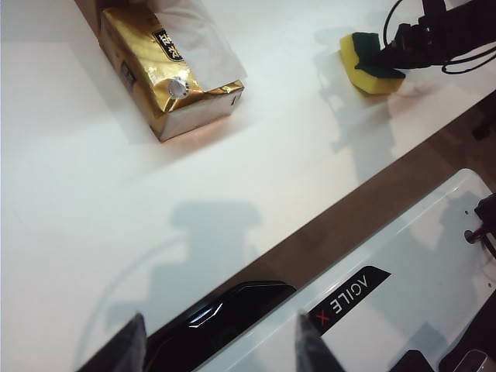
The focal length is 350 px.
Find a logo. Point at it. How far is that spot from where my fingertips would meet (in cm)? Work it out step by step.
Where the fingertips would meet: at (220, 328), depth ≈ 9.5 cm
Logo: at (329, 311), depth ≈ 39.1 cm
Forward = object depth − fingertip depth = 39.1 − 9.5 = 29.6 cm
Right of the fingertips ≈ 9.2 cm
Down from the fingertips ≈ 10.0 cm
Distance = √(forward² + right² + down²) = √(29.6² + 9.2² + 10.0²) = 32.6 cm
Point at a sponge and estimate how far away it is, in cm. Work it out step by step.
Pixel: (373, 79)
Edge pixels: (348, 35), (388, 93)
Size in pixels = √((388 − 348)² + (93 − 35)²) = 70 px
Physical size ≈ 10.4 cm
Distance from the camera = focal length × physical size / size in pixels = 350 × 10.4 / 70 = 52.0 cm
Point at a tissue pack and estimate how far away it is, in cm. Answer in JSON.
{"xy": [160, 81], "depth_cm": 35.1}
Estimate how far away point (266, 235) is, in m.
0.40
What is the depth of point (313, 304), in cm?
38.9
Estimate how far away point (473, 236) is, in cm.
50.5
